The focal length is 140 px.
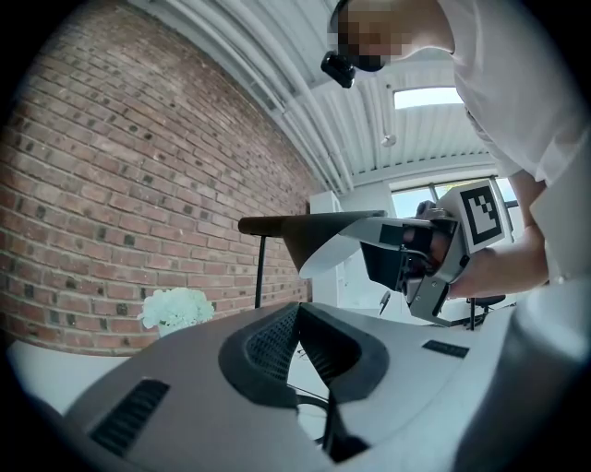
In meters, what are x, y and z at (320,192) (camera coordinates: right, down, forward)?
(0.368, -0.659, 2.117)

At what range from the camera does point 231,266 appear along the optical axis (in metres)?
0.665

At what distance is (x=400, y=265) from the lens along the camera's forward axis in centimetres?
15.3

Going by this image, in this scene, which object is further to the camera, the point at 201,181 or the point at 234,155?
the point at 234,155

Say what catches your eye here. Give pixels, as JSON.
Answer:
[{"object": "lamp shade", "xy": [314, 230]}]

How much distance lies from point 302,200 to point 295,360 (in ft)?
4.531

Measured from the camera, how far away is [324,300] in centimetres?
117.6

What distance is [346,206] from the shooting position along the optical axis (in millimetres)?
2548

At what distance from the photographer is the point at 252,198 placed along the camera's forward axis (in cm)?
86.2

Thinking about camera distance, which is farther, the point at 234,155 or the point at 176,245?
the point at 234,155

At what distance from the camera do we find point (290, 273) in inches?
44.09

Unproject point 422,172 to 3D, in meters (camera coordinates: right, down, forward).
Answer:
(2.321, -1.142, 1.949)

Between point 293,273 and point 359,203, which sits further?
point 359,203

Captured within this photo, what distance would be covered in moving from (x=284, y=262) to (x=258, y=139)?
1.006 m

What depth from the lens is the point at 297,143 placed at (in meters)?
1.532

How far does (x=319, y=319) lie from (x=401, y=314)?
8.242ft

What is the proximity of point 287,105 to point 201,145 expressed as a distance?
1.055 meters

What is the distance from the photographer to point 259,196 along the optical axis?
915 millimetres
